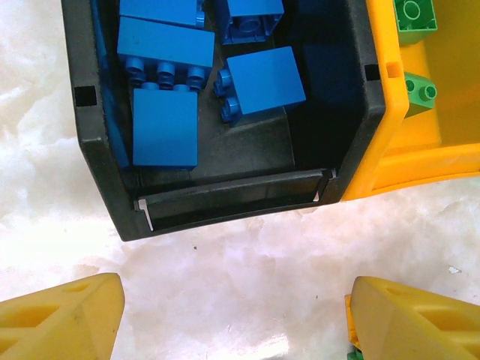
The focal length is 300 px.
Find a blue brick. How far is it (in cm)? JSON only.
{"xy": [257, 82], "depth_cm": 16.0}
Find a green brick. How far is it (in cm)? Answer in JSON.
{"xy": [422, 90], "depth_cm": 18.1}
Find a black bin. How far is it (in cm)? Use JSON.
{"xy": [294, 160], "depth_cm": 19.5}
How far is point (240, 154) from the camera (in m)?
0.19
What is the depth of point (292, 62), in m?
0.17
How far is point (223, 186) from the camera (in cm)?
14.2
